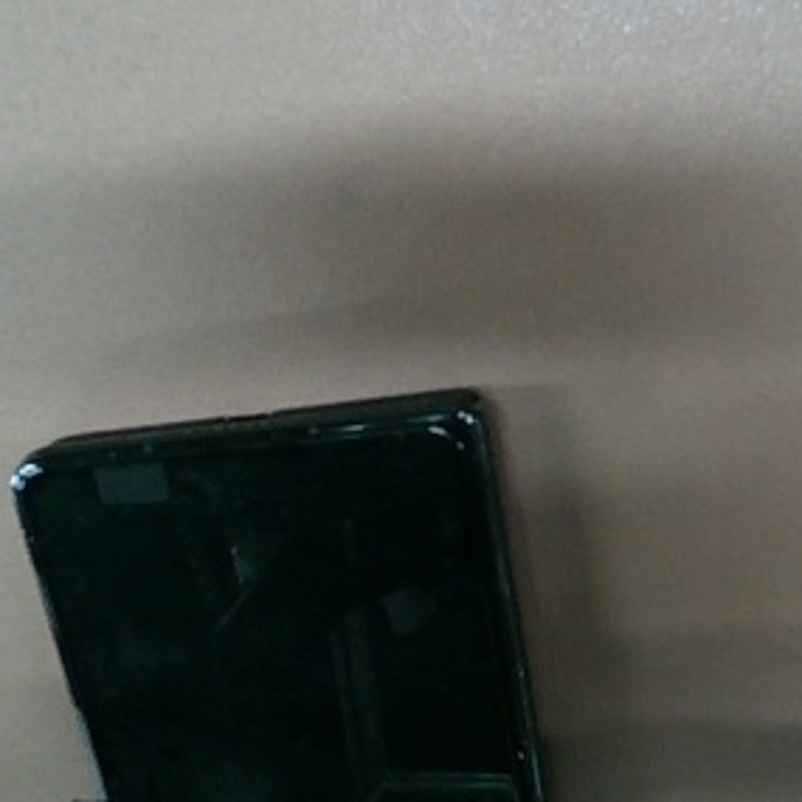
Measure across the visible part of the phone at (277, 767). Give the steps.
Real size ≈ 6.8 cm
Edges: (107, 795), (532, 726)
Size in pixels = √((532 − 107)² + (795 − 726)²) = 431 px
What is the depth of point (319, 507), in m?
0.15
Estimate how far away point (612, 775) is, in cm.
17.3
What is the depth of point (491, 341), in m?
0.15
